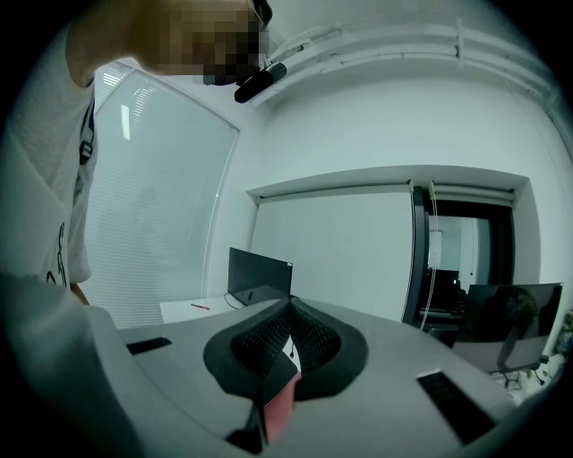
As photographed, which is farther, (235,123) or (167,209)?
(235,123)

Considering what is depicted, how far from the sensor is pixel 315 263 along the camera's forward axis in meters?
0.950

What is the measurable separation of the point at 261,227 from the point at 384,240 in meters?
1.050

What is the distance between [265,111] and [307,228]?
5.607 feet

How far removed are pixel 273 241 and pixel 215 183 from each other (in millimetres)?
761

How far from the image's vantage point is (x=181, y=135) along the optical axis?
2.694 feet

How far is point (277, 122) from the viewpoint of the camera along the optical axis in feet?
4.549

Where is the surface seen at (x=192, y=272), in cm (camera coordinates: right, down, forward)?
(-82.4, 36.2, 99.8)

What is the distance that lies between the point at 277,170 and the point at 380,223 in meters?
0.919

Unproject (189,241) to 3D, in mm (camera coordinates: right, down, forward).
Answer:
(-820, 96, 983)

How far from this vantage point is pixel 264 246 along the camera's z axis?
1267mm

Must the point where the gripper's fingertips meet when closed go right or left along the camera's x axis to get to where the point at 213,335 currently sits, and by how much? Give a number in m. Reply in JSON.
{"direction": "left", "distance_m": 0.030}

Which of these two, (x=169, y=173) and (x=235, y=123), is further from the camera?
(x=235, y=123)

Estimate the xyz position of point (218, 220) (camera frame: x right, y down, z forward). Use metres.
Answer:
(-0.641, -0.092, 1.163)

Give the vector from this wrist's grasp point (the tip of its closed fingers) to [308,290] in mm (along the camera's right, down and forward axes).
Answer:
(159, 387, 832)

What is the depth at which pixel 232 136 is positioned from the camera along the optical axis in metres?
1.196

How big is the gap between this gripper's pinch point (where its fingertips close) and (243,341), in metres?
0.052

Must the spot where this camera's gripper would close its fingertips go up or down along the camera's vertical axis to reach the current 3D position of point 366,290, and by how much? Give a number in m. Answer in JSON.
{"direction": "down", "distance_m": 0.313}

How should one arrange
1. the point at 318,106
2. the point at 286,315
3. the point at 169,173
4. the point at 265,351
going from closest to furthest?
the point at 265,351 < the point at 286,315 < the point at 169,173 < the point at 318,106

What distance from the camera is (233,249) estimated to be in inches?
39.32

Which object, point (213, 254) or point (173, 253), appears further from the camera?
point (213, 254)

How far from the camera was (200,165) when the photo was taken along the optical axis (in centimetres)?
100.5

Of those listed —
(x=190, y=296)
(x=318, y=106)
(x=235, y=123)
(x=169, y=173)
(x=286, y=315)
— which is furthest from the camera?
(x=235, y=123)

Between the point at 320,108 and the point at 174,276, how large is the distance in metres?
2.002

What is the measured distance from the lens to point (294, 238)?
1094 millimetres

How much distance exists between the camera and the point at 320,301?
2.857 ft

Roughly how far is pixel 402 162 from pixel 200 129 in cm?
158.1
